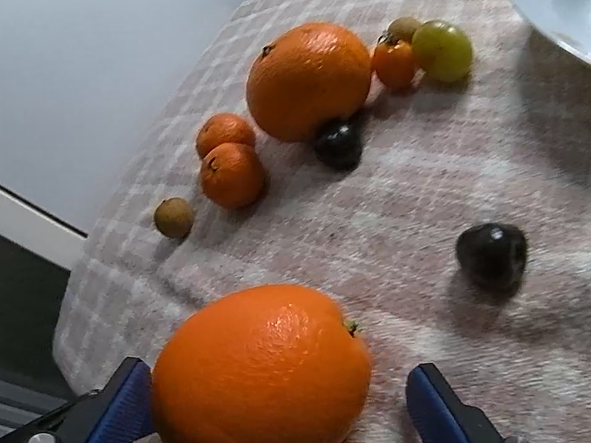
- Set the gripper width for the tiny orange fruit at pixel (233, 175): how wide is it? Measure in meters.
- 0.037 m
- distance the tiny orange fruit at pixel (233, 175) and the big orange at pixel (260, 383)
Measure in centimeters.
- 13.4 cm
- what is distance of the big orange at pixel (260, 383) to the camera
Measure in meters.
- 0.104 m
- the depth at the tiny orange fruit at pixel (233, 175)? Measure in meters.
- 0.208 m
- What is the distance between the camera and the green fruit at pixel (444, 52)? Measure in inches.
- 6.1 in
